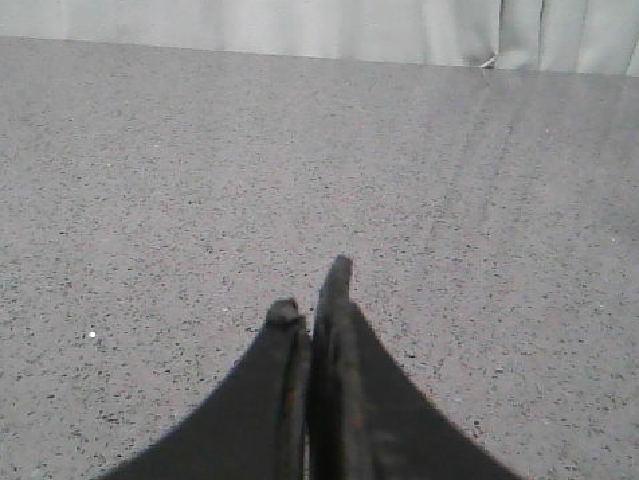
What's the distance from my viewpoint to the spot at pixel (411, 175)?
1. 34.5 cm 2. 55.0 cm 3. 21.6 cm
2. 55.0 cm

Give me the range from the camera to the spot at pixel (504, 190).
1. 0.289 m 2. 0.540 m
2. 0.540 m

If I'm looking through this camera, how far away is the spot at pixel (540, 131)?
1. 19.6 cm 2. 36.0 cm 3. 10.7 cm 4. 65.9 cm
4. 65.9 cm

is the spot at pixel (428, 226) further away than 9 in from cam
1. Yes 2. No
1. Yes

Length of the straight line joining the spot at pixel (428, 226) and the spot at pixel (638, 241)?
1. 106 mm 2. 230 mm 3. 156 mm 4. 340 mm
3. 156 mm

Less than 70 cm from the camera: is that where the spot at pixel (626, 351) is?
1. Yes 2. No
1. Yes

